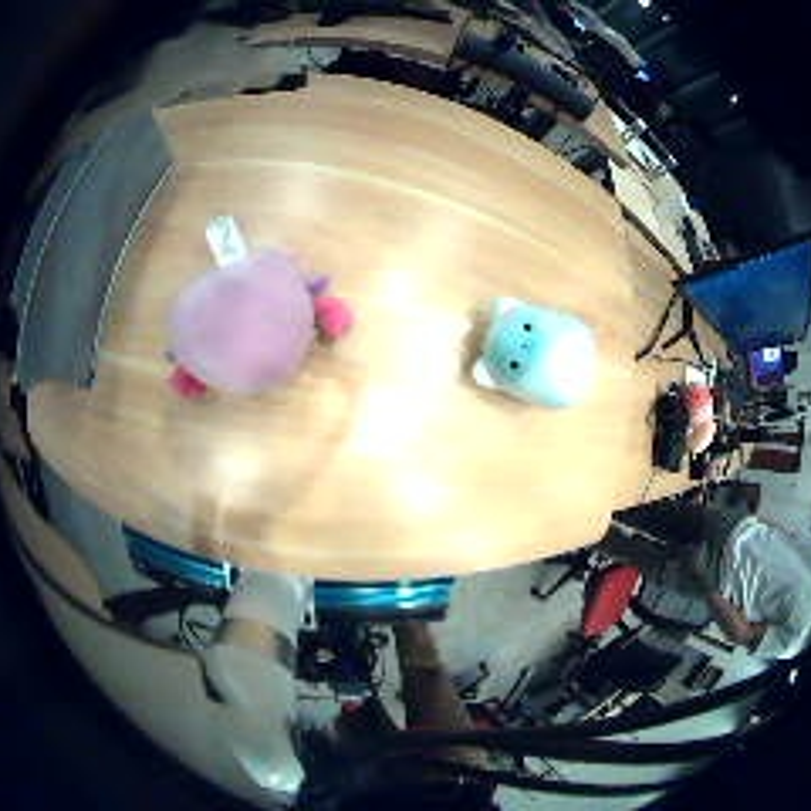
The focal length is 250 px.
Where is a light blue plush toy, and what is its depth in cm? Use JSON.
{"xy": [535, 353], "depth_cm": 22.4}
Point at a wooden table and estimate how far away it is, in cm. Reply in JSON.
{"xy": [390, 457], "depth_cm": 25.4}
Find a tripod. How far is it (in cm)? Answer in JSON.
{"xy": [670, 319], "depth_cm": 54.1}
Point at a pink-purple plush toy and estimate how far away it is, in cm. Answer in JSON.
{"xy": [241, 322], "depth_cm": 14.3}
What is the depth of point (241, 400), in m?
0.205
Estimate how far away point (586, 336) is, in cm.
23.7
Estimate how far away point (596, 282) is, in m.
0.379
